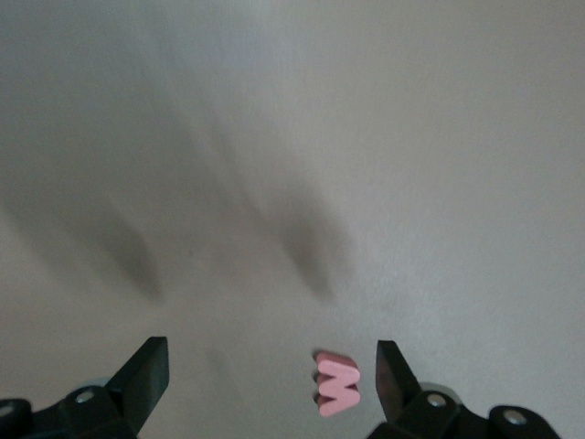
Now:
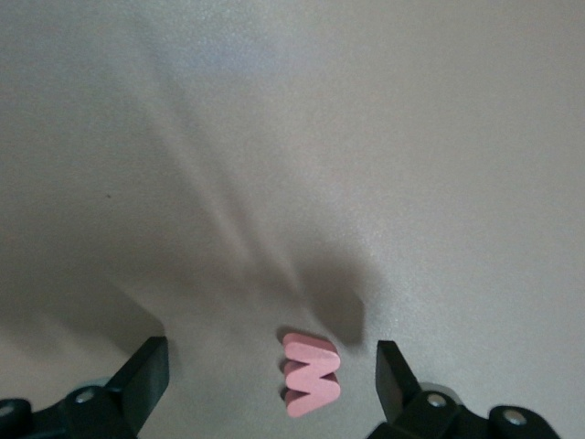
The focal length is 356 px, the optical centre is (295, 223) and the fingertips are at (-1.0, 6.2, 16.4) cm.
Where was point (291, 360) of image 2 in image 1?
[323, 374]
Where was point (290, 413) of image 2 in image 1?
[321, 414]
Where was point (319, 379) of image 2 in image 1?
[343, 388]
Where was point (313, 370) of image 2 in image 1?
[339, 382]
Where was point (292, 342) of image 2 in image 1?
[324, 360]
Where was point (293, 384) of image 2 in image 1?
[324, 392]
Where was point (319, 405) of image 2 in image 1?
[344, 408]
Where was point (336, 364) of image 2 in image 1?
[357, 377]
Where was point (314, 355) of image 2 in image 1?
[340, 370]
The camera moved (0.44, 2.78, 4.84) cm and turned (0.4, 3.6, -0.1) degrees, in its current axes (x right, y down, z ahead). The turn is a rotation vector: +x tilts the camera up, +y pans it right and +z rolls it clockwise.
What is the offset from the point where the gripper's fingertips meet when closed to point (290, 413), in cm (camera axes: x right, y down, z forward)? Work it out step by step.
Match in image 1: (321, 414)
Lens distortion: small
Without the rotation = (321, 414) rotated by (-0.4, -3.6, 0.1) degrees = (298, 417)
Parallax in x = 298 - 290 = 8 px, too small to triangulate
Depth by eye ≈ 15.3 cm
Right of the camera = (x - centre x) × depth / focal length = (290 - 295) × 15.3 / 356 = -0.2 cm
Down from the camera = (y - centre y) × depth / focal length = (413 - 223) × 15.3 / 356 = 8.2 cm
Offset = (right, down, depth) - fingertips = (-0.2, 8.2, 15.3) - (-1.0, 6.2, 16.4) = (0.8, 2.0, -1.1) cm
Between the fingers? no
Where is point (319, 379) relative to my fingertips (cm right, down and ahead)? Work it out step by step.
Match in image 1: (343, 388)
Lens distortion: small, but the parallax is too slight for a reliable depth
Depth by eye ≈ 15.1 cm
Right of the camera = (x - centre x) × depth / focal length = (319 - 295) × 15.1 / 356 = 1.0 cm
Down from the camera = (y - centre y) × depth / focal length = (379 - 223) × 15.1 / 356 = 6.6 cm
Offset = (right, down, depth) - fingertips = (1.0, 6.6, 15.1) - (-1.0, 6.2, 16.4) = (2.0, 0.4, -1.3) cm
Between the fingers? maybe
